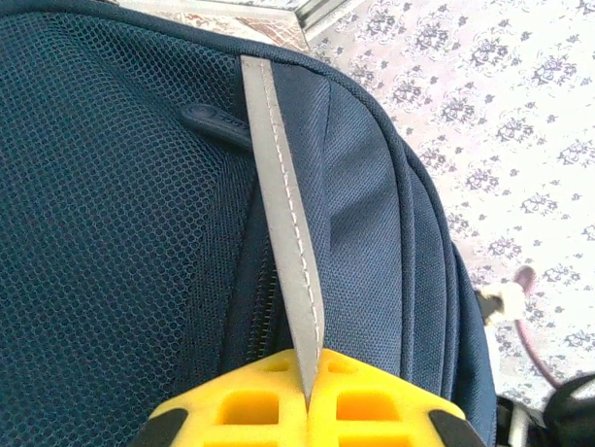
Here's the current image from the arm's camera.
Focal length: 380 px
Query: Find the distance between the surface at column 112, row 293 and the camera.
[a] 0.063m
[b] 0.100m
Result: b
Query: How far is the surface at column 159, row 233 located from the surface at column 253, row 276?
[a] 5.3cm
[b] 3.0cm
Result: b
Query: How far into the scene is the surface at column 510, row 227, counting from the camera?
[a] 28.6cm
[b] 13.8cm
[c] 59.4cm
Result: c
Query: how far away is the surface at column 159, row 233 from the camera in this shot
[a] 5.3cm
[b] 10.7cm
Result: b
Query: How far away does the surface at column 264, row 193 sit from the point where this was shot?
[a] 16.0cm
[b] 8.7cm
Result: b
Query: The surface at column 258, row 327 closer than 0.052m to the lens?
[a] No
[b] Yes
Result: a
